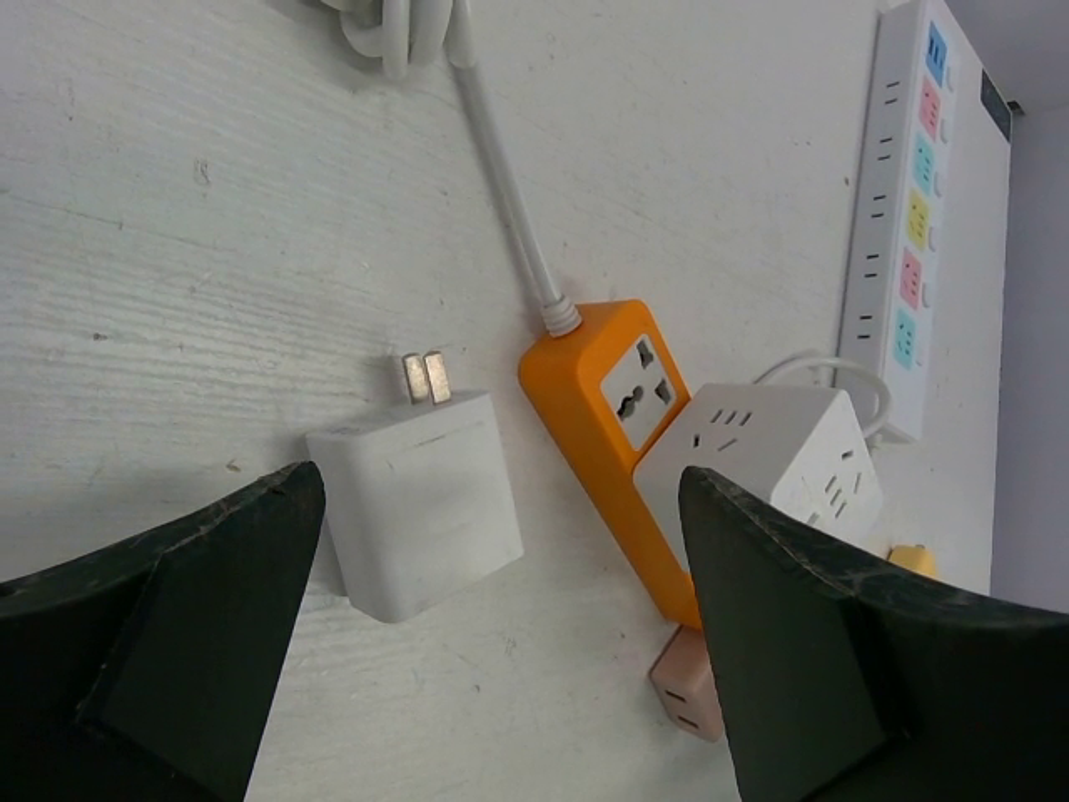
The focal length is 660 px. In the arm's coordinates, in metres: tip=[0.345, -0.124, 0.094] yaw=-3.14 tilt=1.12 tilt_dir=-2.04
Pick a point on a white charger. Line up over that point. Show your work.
White charger: at (421, 510)
Going straight down, the gripper lands at: (394, 473)
Offset right in the picture ≈ 0.010 m
Offset up in the picture ≈ -0.011 m
Picture right, in the arm's axes = (cos(yaw), sin(yaw)) = (cos(-3.14), sin(-3.14)) = (-1.000, -0.002)
Picture up, in the arm's axes = (-sin(yaw), cos(yaw)) = (0.002, -1.000)
Move = offset right × picture right + offset up × picture up = 0.010 × (-1.000, -0.002) + (-0.011) × (0.002, -1.000) = (-0.010, 0.011) m
Goal = tip + move = (0.345, -0.124) + (-0.010, 0.011) = (0.335, -0.113) m
Distance to move = √((-0.010)² + 0.011²) = 0.015 m
Lined up already (within 0.02 m)? 0.015 < 0.02, so yes
